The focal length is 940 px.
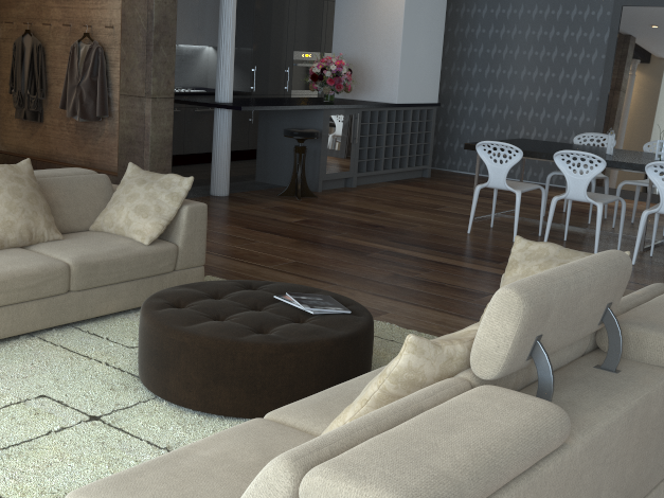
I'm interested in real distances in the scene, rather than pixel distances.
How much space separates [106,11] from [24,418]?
213 inches

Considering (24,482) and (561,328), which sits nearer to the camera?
(561,328)

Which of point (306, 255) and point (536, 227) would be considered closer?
point (306, 255)

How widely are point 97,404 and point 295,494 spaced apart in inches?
83.9

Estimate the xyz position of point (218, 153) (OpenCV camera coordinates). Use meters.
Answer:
(-1.14, -0.96, 9.34)

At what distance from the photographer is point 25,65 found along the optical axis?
8950 mm

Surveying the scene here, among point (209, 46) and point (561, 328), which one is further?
point (209, 46)

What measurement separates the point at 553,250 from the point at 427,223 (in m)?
4.63

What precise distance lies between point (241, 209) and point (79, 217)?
3.45 meters

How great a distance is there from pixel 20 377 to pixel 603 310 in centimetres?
249

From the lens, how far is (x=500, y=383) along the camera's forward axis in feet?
8.50

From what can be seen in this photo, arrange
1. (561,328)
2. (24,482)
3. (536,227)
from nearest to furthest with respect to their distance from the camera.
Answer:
(561,328)
(24,482)
(536,227)

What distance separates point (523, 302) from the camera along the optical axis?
2.40 m

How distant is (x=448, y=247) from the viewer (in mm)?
7654

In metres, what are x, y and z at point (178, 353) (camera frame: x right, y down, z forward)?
(-0.63, 0.42, 3.80)

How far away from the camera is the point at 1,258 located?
15.1 feet

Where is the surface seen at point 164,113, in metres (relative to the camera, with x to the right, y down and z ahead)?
(-1.45, -1.17, 8.02)

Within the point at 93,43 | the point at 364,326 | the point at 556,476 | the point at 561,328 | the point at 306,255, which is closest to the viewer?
the point at 556,476

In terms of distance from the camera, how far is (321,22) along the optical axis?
1320cm

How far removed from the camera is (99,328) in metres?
4.83

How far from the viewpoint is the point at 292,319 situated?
411 cm

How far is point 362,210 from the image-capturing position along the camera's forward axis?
9.15 m

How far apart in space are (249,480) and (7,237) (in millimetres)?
2854
